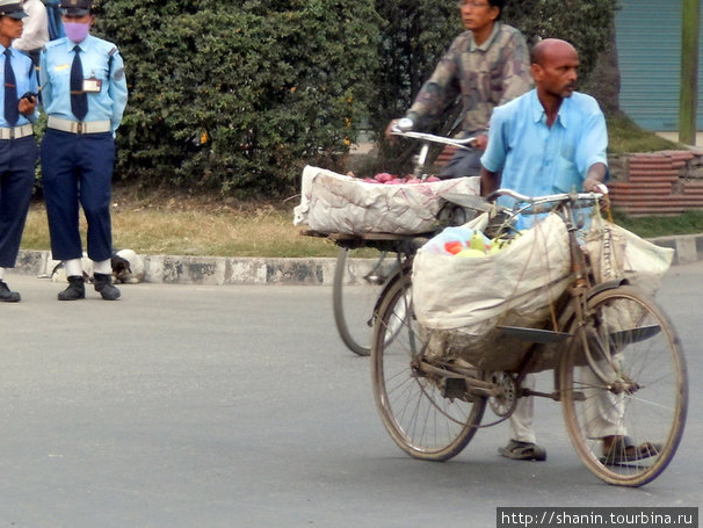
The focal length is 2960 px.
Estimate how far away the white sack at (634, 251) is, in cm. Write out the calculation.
Opposite edges: (585, 237), (664, 275)
True size ≈ 30.0 cm
Size in pixels = √((664 − 585)² + (275 − 237)²) = 88 px
Distance = focal length × true size / size in pixels = 2960 × 30.0 / 88 = 1009.1 cm
